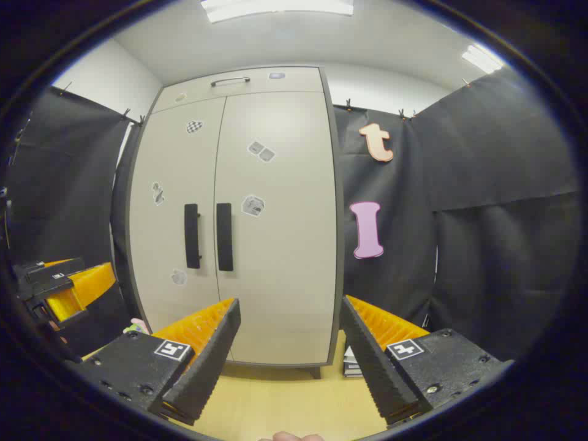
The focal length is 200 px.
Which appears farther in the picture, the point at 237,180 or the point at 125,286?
the point at 125,286

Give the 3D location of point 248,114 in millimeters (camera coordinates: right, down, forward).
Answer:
(-105, -288, 399)

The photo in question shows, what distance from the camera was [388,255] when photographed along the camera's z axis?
3.021 ft

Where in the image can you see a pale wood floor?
(291, 398)

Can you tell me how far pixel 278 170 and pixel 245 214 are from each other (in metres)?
0.12

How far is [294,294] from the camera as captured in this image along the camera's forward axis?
0.39 meters

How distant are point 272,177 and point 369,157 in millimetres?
791

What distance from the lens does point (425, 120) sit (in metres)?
0.87

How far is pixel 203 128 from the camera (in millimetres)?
394

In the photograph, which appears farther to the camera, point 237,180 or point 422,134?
point 422,134

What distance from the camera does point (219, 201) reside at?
389mm

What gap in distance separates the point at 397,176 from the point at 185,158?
1003 millimetres

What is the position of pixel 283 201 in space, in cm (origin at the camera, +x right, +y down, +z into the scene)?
(-2.0, -4.3, 39.3)

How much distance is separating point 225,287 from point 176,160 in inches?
14.01

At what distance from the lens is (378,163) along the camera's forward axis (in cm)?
96.8

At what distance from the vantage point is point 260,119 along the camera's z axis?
399mm

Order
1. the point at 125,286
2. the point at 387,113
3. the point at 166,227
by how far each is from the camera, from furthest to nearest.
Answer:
1. the point at 387,113
2. the point at 125,286
3. the point at 166,227

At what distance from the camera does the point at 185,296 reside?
0.38 meters
